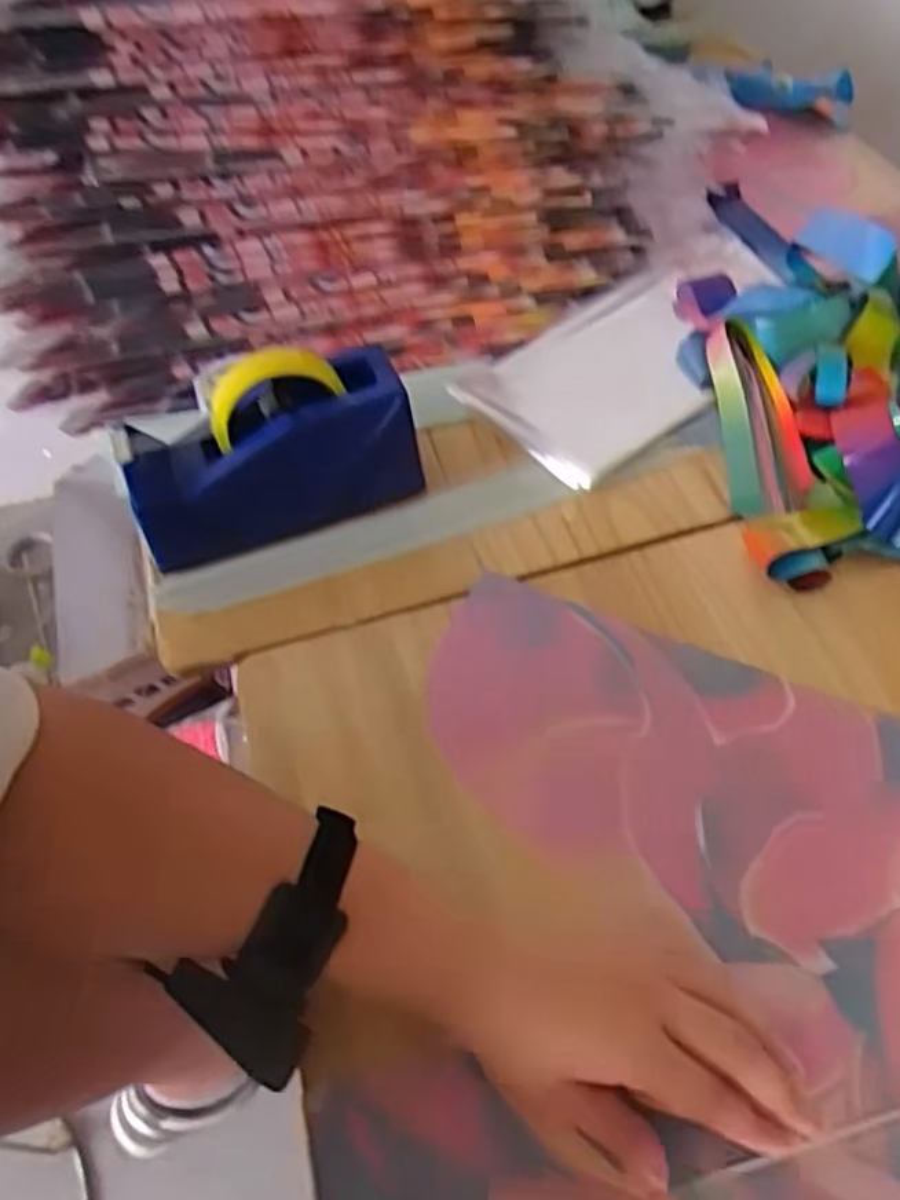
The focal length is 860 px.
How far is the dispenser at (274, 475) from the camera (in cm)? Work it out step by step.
Edge pixels: (130, 507), (412, 414)
Real size ≈ 21.2 cm
Apparent size = √((412 − 130)² + (507 − 414)²) = 297 px
Distance = focal length × real size ÷ apparent size = 860 × 21.2 ÷ 297 = 61.4 cm
